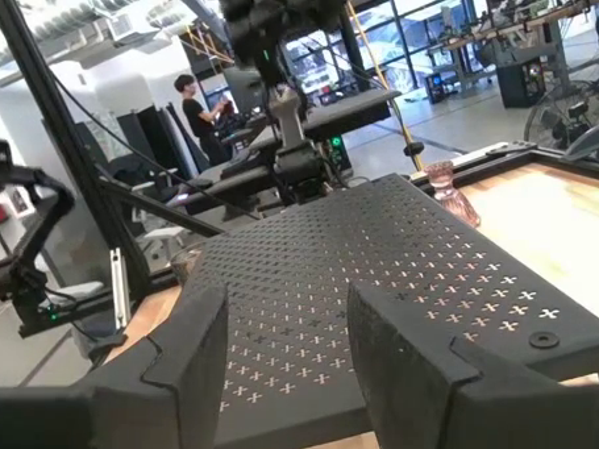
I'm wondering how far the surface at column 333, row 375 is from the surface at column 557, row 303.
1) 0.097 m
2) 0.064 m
1
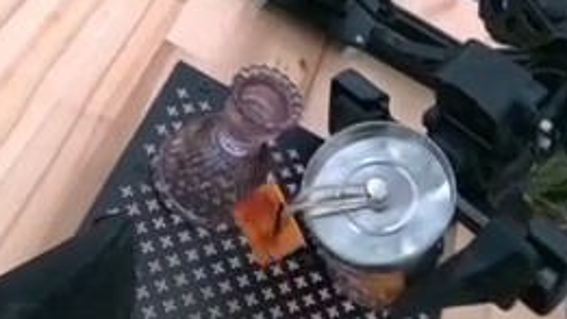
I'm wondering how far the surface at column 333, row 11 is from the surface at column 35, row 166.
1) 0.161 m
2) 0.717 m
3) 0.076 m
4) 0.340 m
4
